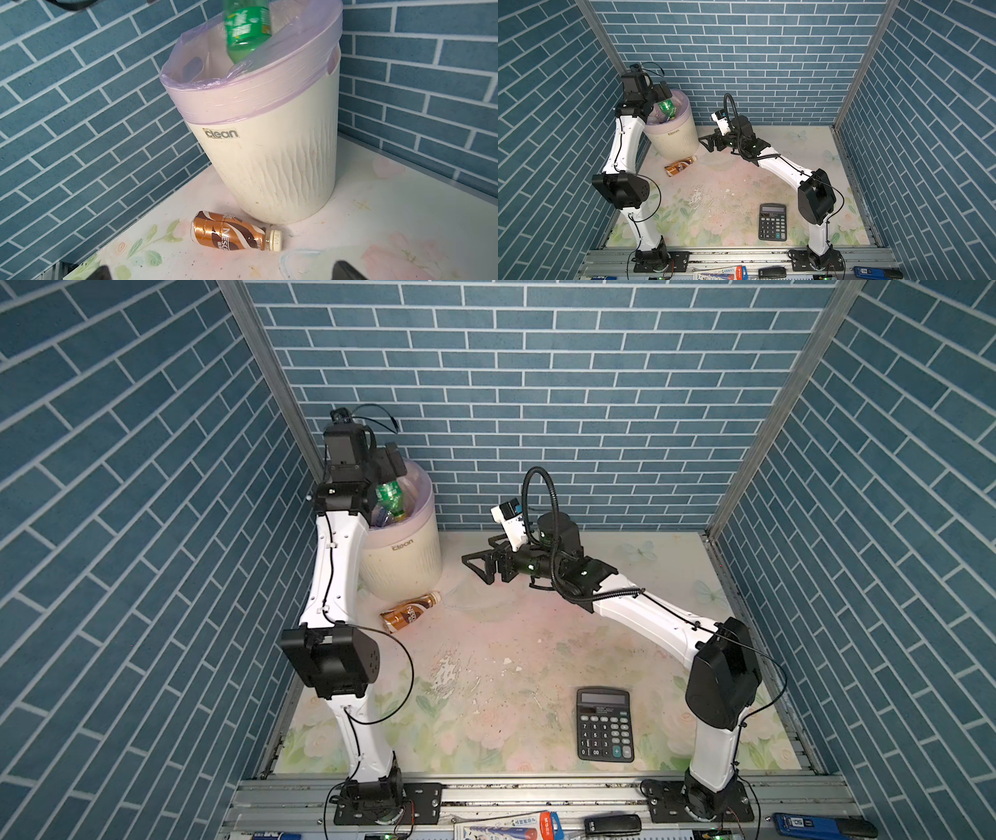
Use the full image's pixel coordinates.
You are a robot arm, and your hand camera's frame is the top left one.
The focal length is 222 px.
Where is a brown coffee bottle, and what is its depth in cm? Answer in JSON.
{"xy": [233, 236], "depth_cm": 39.4}
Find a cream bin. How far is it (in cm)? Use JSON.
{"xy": [267, 163], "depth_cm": 31.5}
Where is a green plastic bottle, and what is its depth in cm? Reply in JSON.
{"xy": [244, 9], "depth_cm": 28.1}
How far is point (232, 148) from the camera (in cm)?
30.6
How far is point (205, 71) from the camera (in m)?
0.447
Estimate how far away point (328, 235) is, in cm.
38.3
